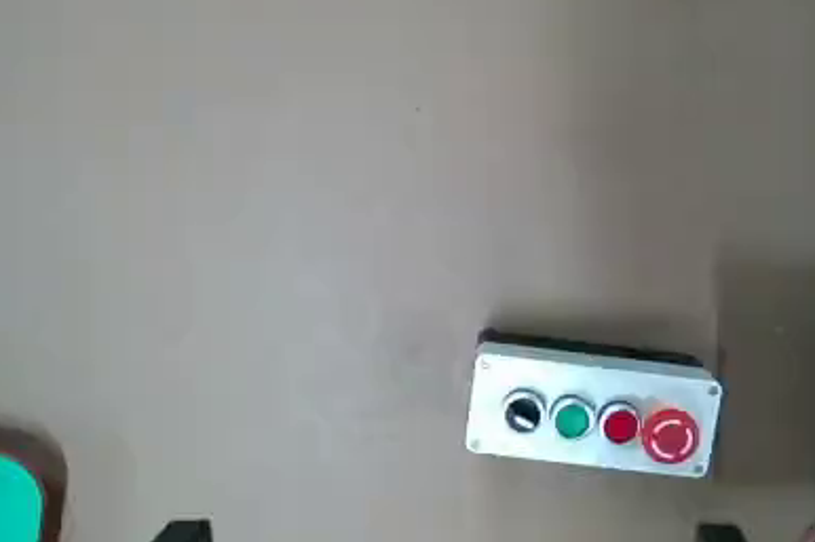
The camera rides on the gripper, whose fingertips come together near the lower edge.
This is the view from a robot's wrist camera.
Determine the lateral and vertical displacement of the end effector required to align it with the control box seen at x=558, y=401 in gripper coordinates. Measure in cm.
3.9 right, 8.8 down
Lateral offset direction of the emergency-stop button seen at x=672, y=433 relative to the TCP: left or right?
right
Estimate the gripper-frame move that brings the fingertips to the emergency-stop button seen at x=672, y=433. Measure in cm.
11.4 right, 10.7 down, 38.2 forward
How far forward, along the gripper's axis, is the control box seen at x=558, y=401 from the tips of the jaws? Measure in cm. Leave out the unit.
39.3
